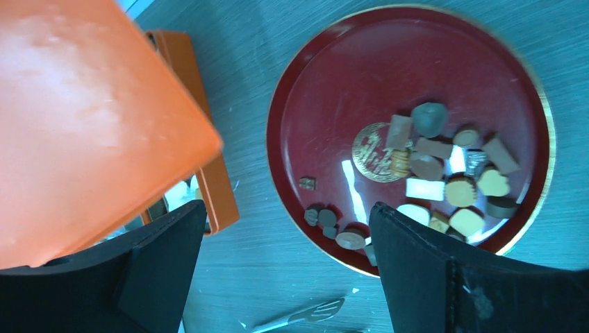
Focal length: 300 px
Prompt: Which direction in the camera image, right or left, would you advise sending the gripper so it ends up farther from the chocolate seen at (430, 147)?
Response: Left.

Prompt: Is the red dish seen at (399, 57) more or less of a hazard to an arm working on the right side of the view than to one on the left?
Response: More.

